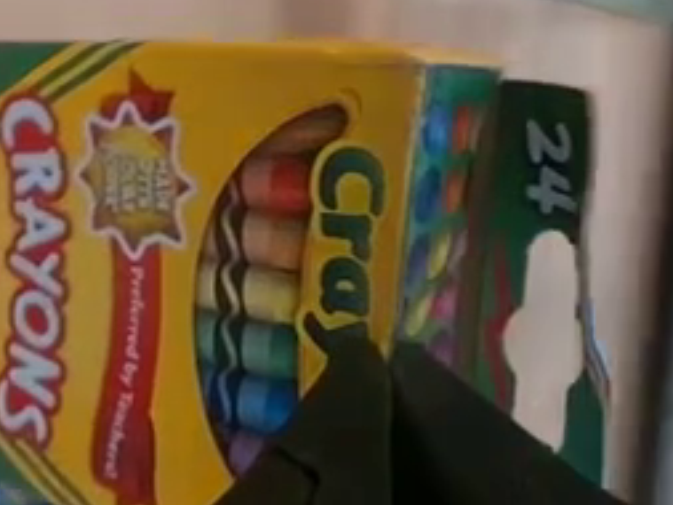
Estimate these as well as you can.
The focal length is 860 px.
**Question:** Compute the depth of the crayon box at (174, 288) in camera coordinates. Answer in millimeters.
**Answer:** 125 mm

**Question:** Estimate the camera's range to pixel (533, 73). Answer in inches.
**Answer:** 13.0 in

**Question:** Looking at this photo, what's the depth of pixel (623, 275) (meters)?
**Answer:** 0.424 m

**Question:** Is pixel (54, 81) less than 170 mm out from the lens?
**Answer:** Yes

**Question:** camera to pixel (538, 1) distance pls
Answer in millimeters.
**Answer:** 324 mm

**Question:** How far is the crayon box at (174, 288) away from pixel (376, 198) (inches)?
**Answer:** 1.4 in

